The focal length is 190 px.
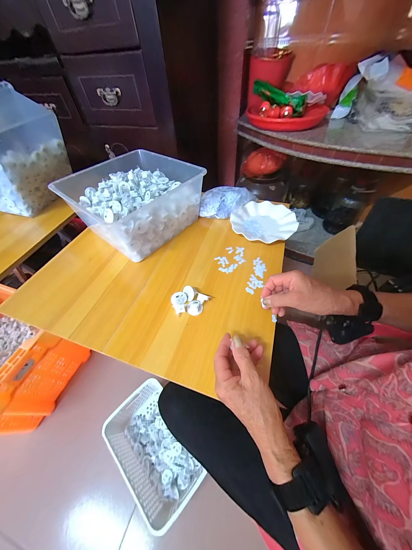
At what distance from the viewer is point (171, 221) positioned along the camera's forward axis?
489 millimetres

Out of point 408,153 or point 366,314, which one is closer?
point 366,314

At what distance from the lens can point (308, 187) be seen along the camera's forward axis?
1225mm

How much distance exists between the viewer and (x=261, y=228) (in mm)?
537

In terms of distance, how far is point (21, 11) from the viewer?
0.53m

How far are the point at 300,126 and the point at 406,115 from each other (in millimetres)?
358

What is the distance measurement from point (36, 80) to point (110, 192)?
25.66 inches

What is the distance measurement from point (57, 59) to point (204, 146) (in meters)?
0.71

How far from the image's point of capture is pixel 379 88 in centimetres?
67.3

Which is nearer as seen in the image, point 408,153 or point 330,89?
point 408,153

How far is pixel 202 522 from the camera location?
2.271ft

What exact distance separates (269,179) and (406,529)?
1.19 metres

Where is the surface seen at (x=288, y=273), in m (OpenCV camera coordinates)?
(0.146, -0.003, 0.332)

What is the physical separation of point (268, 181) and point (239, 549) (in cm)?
154.9

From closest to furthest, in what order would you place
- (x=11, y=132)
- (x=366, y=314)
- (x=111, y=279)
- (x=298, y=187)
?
(x=366, y=314) < (x=111, y=279) < (x=11, y=132) < (x=298, y=187)

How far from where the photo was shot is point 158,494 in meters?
0.55

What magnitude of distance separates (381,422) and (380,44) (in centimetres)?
192.6

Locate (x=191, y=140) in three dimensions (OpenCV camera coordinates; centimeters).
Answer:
(-8.3, -76.2, 105.9)

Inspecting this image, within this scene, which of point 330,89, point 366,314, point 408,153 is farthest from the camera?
point 330,89

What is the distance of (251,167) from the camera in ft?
3.35

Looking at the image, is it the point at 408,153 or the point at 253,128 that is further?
the point at 253,128

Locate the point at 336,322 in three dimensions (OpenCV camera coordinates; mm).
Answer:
(235, 84, 336)

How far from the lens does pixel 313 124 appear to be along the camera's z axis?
2.578 ft
